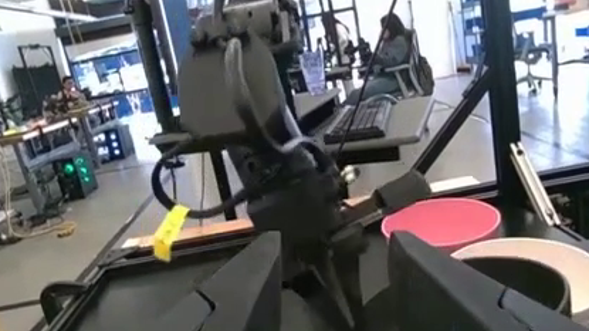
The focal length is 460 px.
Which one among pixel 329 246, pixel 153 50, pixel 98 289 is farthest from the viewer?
pixel 153 50

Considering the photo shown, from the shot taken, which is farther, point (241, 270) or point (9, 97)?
point (9, 97)

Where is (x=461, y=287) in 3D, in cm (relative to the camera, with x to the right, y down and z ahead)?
(2.7, 2.0, 7.5)

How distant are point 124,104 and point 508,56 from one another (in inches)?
221.47

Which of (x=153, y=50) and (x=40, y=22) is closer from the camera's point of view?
(x=153, y=50)

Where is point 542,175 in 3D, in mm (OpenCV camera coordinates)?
(460, 19, 845)

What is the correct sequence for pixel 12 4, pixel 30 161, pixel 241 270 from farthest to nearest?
pixel 12 4
pixel 30 161
pixel 241 270

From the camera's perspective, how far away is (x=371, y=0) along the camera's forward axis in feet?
15.283

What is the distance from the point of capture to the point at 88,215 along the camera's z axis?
4493 mm

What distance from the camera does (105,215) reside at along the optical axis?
172.39 inches

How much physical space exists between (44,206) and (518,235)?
4964 mm

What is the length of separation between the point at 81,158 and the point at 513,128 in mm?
5204

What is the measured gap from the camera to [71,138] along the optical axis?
527.8 centimetres

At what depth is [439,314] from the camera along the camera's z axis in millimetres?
76

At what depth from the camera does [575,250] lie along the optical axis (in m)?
0.467

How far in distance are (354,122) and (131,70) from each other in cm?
491.0

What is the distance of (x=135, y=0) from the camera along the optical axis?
1.304 metres

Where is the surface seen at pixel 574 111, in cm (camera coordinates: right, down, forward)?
(241.1, -46.4, 394.0)

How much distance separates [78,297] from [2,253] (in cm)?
383.7

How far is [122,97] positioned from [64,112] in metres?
0.754

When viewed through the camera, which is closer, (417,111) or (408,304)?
(408,304)

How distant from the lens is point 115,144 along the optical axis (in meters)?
5.822

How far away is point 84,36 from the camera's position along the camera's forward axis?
5521 mm
